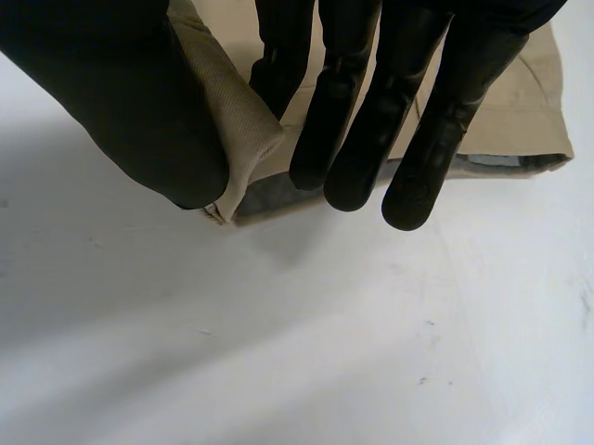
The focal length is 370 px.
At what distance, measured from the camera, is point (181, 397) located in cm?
15.3

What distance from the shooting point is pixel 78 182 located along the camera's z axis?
14.8 centimetres

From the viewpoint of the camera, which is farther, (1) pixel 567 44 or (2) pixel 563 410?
(1) pixel 567 44

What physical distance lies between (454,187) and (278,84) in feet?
0.57

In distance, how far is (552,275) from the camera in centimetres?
30.2

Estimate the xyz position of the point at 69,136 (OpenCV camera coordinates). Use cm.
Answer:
(-9.2, -3.4, 14.9)

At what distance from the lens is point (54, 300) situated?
13.8 centimetres

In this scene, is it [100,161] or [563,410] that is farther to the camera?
[563,410]

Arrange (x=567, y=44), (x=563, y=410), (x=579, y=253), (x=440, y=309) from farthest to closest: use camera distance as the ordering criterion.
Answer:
(x=567, y=44)
(x=579, y=253)
(x=563, y=410)
(x=440, y=309)

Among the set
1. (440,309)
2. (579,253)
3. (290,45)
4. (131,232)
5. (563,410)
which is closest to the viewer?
(290,45)

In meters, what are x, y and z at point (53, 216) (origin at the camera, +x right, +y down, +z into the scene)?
(-0.094, -0.001, 0.142)

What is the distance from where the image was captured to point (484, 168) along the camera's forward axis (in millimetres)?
280

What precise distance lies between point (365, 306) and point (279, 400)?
68 mm

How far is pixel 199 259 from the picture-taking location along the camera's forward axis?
6.56 inches

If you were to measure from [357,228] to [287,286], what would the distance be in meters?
0.06

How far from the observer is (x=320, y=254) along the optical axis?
0.647ft

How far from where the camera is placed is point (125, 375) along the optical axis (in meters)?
0.14

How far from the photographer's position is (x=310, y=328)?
18.7 centimetres

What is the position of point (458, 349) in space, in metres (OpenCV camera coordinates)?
(0.107, 0.085, 0.236)

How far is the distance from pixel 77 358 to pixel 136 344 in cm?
2.1

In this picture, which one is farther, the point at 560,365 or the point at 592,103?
the point at 592,103

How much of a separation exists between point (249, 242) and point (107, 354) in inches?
2.99

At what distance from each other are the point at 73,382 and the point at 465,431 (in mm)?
223
